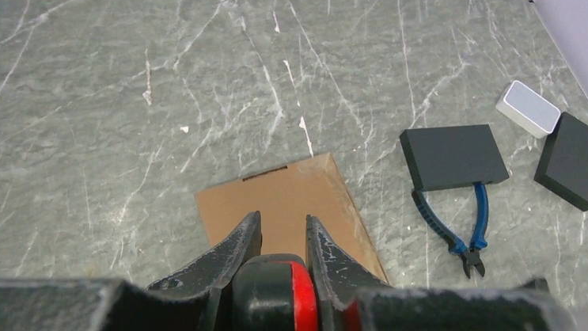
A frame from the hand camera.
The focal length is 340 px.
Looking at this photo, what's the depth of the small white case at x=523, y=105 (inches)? 24.2 inches
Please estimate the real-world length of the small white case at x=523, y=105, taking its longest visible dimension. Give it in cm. 11.0 centimeters
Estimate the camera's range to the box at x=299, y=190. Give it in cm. 46.7 centimeters
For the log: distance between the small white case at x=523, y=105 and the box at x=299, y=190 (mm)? 459 millimeters
